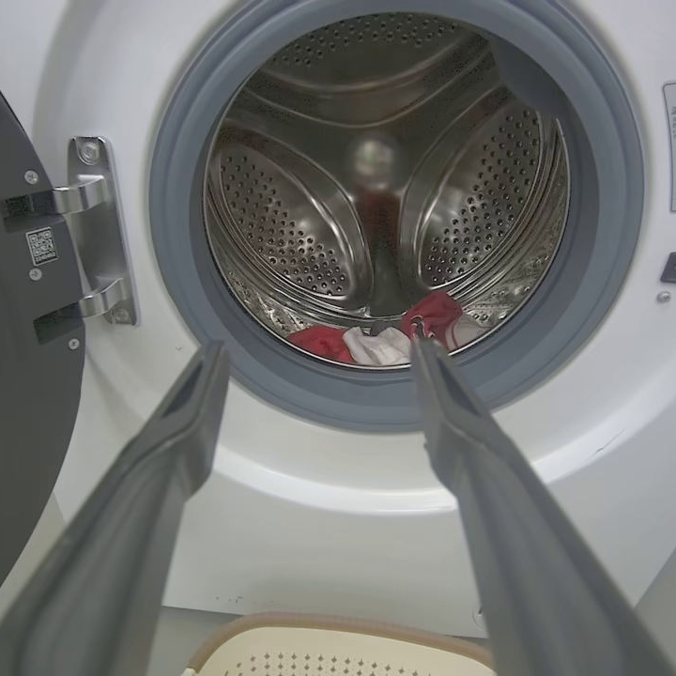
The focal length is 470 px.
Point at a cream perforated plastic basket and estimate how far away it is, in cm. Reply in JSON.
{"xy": [272, 644], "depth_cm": 43.1}
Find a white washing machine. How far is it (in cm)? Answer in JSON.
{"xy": [598, 165], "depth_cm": 29.2}
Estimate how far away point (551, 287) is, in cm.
37.1
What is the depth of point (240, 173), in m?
0.682
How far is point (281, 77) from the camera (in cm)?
60.6
